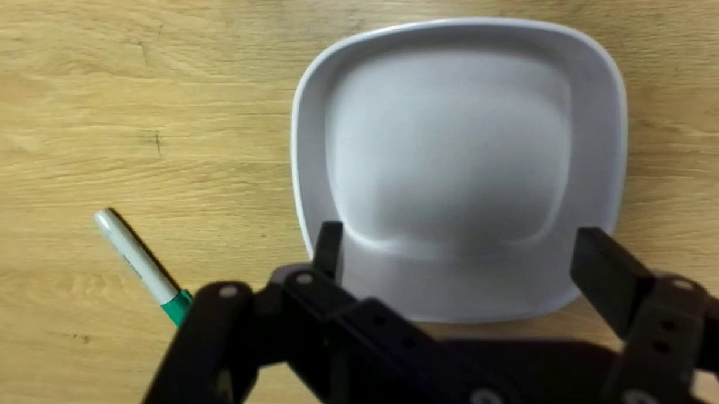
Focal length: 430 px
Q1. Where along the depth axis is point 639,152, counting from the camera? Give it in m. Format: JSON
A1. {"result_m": 0.279}

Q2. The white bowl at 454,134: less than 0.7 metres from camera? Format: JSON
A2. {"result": true}

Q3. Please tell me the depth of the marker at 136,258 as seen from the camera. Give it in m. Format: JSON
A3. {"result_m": 0.342}

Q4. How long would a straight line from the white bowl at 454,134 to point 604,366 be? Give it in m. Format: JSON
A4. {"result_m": 0.215}

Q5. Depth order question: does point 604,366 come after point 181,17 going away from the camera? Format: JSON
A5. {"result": false}

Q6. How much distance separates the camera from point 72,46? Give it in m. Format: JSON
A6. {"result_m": 0.294}

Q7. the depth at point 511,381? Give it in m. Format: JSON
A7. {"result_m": 0.083}

